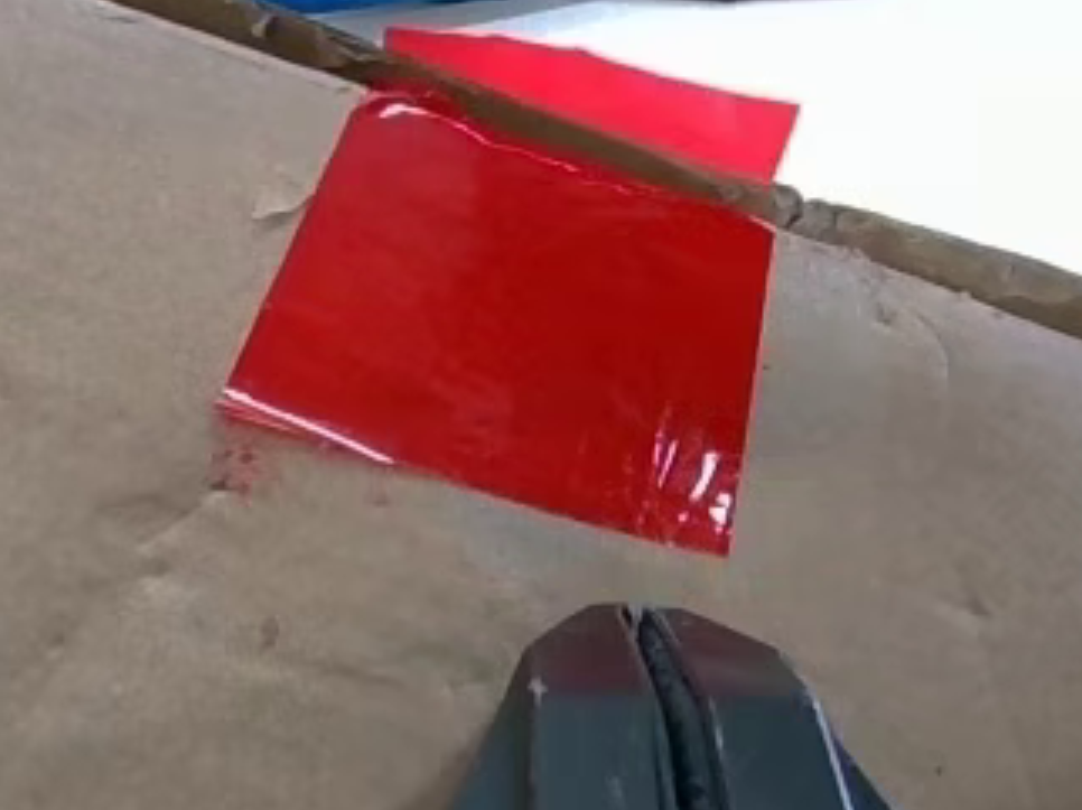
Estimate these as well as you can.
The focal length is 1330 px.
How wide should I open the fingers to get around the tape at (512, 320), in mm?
45 millimetres
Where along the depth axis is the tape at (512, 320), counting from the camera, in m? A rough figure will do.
0.12 metres
